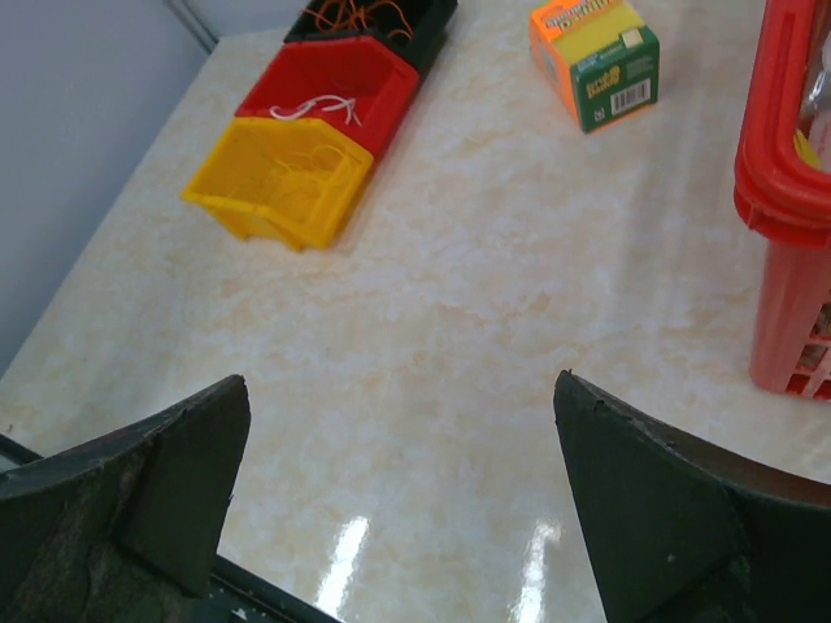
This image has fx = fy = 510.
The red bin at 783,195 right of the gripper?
yes
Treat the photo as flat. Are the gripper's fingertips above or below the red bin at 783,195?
below
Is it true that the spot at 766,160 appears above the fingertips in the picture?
yes
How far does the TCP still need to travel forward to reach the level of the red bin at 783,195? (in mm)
32 mm
